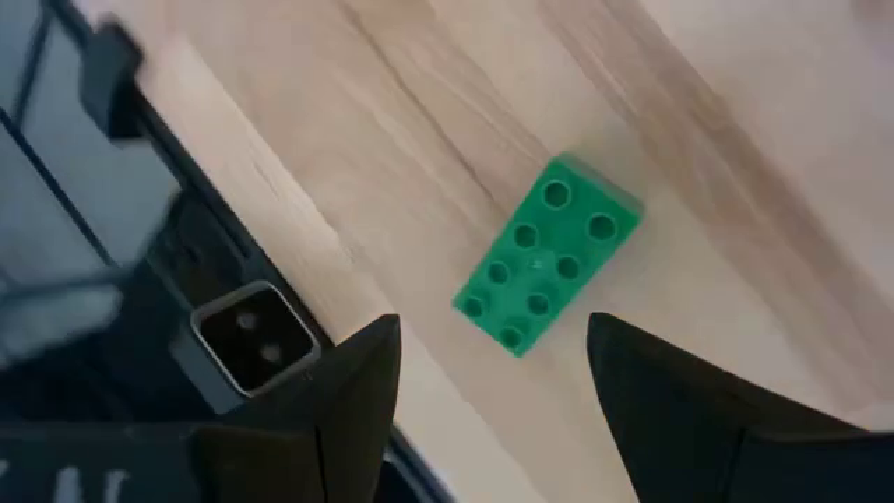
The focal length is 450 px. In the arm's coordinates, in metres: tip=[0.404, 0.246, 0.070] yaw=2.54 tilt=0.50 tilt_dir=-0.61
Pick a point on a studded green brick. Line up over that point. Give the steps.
Studded green brick: pixel (548, 254)
Going straight down, the gripper lands at: (548, 269)
Gap right in the image ≈ 0.000 m
Gap up in the image ≈ 0.005 m
Image right, in the arm's axes = (cos(yaw), sin(yaw)) = (cos(2.54), sin(2.54)) = (-0.824, 0.566)
Image up, in the arm's axes = (-sin(yaw), cos(yaw)) = (-0.566, -0.824)
Move = gap right × image right + gap up × image up = 0.000 × (-0.824, 0.566) + 0.005 × (-0.566, -0.824) = (-0.003, -0.004) m
Target = tip + move = (0.404, 0.246) + (-0.003, -0.004) = (0.401, 0.242) m
Length of the move = √((-0.003)² + (-0.004)²) = 0.005 m
Lined up to begin with (within 0.02 m)? 0.005 < 0.02, so yes
